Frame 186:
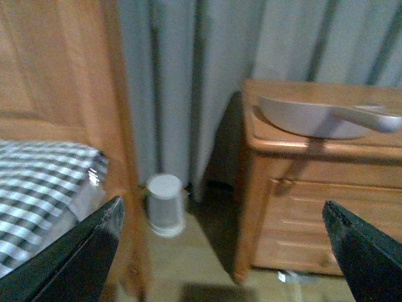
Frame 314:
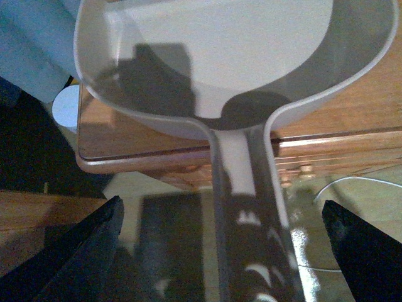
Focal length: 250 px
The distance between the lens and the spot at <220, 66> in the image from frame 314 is 0.217 metres.
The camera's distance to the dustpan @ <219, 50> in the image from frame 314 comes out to 0.219 metres.
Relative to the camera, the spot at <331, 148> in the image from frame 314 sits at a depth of 0.199 metres.
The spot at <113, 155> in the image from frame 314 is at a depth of 0.211 metres.
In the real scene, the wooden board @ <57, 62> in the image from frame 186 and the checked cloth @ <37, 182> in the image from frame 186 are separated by 0.174 metres, point to point.
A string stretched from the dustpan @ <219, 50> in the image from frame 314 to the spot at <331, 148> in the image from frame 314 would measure 0.125 metres.
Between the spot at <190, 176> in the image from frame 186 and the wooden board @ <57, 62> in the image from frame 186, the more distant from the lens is the spot at <190, 176> in the image from frame 186.
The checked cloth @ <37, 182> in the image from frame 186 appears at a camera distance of 0.318 metres.
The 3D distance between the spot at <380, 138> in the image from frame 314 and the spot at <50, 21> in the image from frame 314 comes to 0.591 metres.
